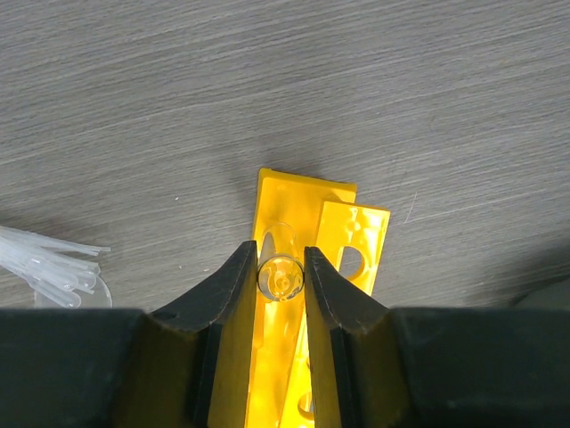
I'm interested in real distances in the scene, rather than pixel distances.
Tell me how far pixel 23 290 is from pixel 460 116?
15.21 inches

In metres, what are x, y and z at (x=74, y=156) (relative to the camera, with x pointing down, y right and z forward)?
(-0.044, -0.165, 0.269)

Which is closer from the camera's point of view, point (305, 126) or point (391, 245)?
point (305, 126)

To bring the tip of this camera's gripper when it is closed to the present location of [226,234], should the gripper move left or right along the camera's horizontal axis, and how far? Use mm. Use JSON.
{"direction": "left", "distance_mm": 46}

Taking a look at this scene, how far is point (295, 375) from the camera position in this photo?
8.43 inches

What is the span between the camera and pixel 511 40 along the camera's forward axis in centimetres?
26.7

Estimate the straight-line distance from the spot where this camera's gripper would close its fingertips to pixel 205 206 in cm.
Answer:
14.8

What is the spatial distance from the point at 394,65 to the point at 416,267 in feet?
0.544

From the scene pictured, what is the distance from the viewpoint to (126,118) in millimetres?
265

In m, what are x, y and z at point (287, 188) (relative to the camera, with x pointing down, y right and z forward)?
(-0.017, 0.001, 0.236)

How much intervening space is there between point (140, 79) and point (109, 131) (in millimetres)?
46

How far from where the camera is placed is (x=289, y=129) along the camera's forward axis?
0.273 m

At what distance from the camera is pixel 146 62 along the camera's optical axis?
258mm

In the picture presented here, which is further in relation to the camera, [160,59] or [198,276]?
[198,276]

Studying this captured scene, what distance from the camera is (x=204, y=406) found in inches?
2.57

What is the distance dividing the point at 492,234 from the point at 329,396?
28.2cm

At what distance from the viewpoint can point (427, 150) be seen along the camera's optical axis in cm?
28.1

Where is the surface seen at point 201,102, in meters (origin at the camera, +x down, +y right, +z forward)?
(-0.084, -0.065, 0.266)

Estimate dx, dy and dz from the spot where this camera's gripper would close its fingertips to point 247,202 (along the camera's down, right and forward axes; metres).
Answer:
(-0.027, -0.029, 0.134)

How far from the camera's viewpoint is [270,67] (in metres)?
0.263

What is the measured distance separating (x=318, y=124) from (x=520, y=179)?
0.580 ft

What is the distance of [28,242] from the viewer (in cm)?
25.3

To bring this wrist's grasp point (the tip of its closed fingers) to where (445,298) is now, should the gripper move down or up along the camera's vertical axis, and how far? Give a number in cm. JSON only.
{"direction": "down", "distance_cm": 5.7}

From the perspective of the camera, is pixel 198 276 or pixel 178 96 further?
pixel 198 276

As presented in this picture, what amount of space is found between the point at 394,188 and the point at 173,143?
181mm
